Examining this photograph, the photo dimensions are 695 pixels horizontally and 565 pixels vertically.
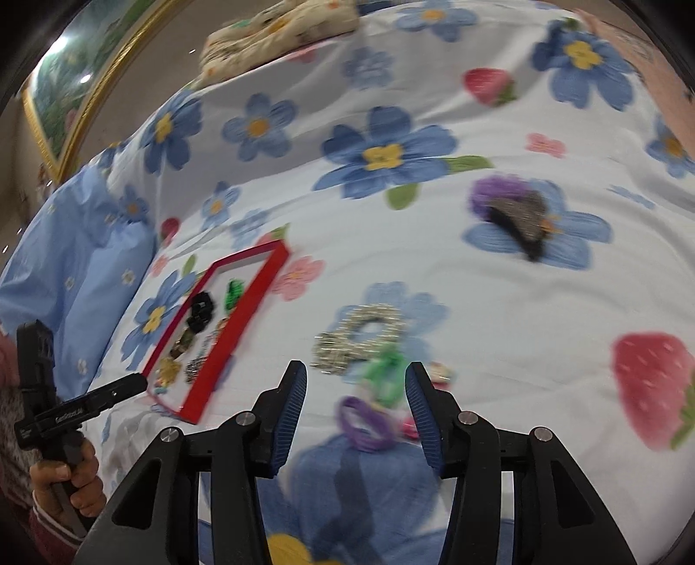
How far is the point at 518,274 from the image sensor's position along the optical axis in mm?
207

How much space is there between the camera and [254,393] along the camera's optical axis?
0.790 feet

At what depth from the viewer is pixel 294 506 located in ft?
0.45

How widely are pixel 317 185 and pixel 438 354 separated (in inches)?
16.77

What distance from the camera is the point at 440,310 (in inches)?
8.79

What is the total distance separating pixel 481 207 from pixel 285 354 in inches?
10.83

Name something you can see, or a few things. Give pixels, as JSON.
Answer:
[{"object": "light-blue pillow", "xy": [74, 243]}]

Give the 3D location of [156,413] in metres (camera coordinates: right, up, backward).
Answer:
(-0.247, -0.144, -0.246)

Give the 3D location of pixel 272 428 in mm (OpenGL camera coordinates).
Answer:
(-25, -41, -74)

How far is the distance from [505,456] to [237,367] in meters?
0.28

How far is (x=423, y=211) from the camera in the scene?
327 millimetres

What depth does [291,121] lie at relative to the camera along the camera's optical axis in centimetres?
48.1

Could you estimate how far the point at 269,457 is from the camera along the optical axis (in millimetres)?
64

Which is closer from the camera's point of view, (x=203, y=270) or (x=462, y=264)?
(x=462, y=264)

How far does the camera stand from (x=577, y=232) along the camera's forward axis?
0.20 metres

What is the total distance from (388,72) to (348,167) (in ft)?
0.78

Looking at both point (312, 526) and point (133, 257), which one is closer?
point (312, 526)

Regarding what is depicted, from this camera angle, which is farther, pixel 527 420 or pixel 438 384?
pixel 438 384
